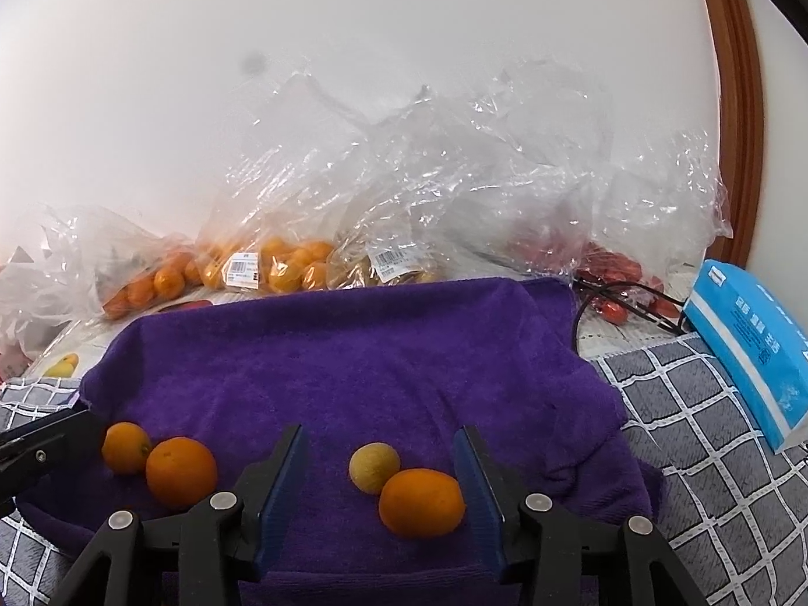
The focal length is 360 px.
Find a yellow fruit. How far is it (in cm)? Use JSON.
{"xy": [374, 468], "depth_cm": 15.7}
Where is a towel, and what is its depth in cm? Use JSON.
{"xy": [374, 353], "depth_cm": 25.1}
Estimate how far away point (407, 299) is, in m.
0.264
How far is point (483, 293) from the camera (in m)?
0.256
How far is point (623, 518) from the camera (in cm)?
10.5
